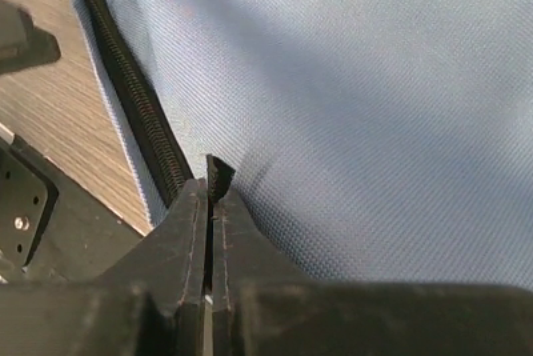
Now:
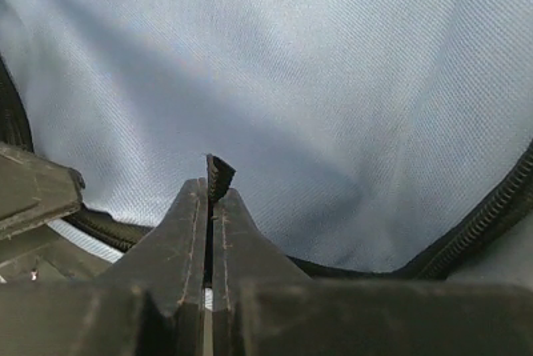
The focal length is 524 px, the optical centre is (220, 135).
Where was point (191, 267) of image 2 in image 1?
on the gripper
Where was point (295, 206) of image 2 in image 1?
hidden
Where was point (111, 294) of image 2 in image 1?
on the gripper
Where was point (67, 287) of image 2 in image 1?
on the gripper
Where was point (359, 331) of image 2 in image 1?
on the gripper
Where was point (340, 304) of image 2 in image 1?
on the gripper
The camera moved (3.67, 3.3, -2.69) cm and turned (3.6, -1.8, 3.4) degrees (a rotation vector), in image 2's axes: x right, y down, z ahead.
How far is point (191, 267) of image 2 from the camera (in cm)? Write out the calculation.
In image 1: it moves with the camera, so can't triangulate
Depth by eye ≈ 8.7 cm
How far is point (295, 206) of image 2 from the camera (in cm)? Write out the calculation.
In image 1: hidden, so can't triangulate
Depth by eye ≈ 19.5 cm
